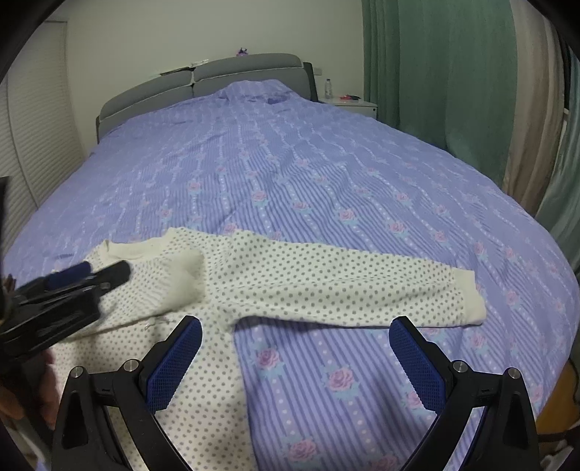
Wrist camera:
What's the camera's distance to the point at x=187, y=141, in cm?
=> 56.9 centimeters
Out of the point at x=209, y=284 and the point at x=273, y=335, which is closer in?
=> the point at x=273, y=335
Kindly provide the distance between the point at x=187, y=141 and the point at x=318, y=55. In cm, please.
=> 171.2 centimeters
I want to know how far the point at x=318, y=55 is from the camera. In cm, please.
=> 152.4 centimeters
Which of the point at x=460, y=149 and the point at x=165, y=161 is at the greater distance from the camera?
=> the point at x=460, y=149
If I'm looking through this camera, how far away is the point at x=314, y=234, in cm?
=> 25.9 centimeters
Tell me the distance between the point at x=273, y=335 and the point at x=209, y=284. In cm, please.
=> 8.1 centimeters
